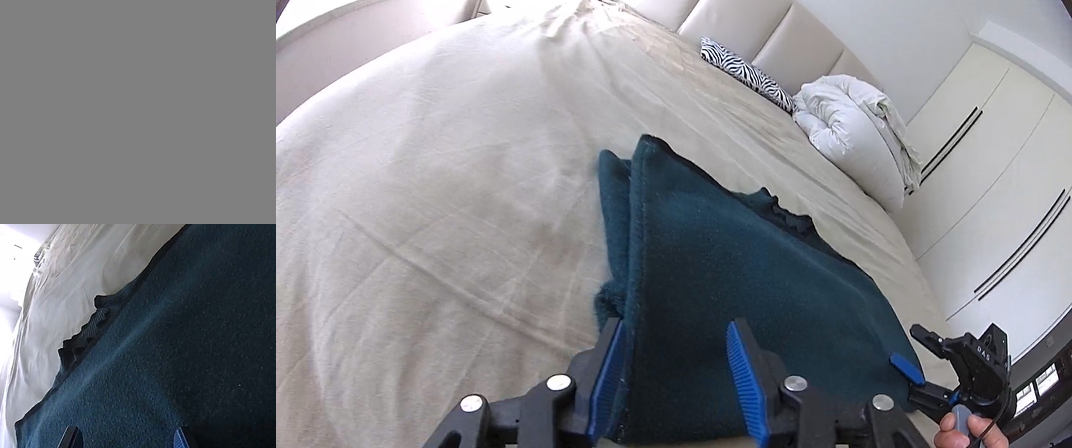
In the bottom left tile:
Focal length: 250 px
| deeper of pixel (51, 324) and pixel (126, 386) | Pixel (51, 324). |
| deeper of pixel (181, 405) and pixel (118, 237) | Pixel (118, 237). |
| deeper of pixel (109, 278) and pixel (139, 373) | Pixel (109, 278). |
